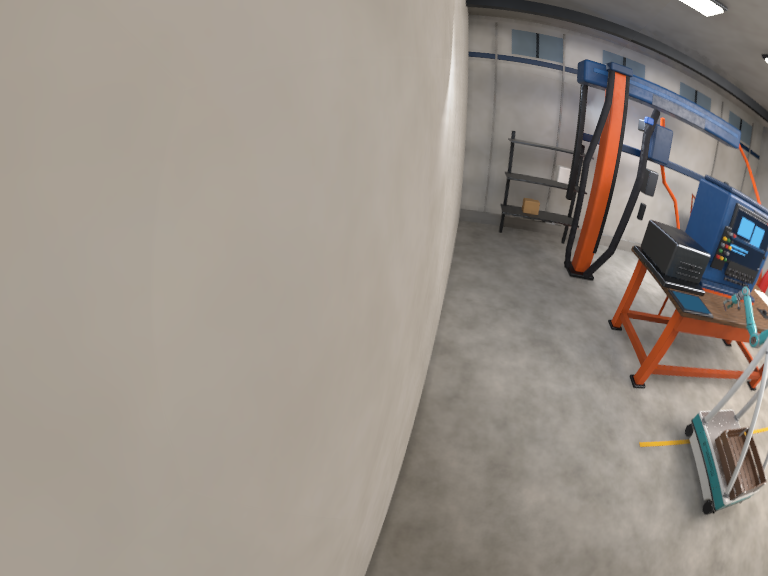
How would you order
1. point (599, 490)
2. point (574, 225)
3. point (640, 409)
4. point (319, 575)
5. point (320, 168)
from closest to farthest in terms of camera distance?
point (320, 168)
point (319, 575)
point (599, 490)
point (640, 409)
point (574, 225)

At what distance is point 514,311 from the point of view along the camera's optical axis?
2650 mm

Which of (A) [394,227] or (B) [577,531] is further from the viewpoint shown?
(B) [577,531]

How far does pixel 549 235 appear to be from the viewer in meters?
4.182

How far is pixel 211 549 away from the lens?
0.114m

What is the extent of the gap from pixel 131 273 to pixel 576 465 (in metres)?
2.137

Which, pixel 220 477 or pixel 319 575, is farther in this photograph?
pixel 319 575

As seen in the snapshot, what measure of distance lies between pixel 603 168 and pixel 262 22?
3.552m

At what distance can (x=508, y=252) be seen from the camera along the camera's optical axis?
3660 millimetres

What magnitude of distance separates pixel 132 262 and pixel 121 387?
0.048m

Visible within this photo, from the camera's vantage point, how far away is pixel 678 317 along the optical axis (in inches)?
53.07

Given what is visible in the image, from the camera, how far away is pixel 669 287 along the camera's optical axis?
56.64 inches

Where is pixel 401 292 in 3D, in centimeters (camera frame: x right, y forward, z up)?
(3.6, 60.2, -0.9)

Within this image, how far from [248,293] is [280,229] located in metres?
0.046

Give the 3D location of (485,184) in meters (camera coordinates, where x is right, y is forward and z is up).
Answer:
(1.571, 4.204, 1.602)

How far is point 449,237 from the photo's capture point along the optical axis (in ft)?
7.346

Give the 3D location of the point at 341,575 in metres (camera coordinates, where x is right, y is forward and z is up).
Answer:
(-0.105, 0.479, -0.712)

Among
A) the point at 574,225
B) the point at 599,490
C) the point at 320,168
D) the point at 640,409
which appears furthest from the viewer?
the point at 574,225

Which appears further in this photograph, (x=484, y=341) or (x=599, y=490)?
(x=484, y=341)

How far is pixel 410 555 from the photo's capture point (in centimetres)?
104.7

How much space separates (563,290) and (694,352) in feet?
6.078

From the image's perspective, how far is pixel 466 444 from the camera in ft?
5.224

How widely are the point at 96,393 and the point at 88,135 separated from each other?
88mm
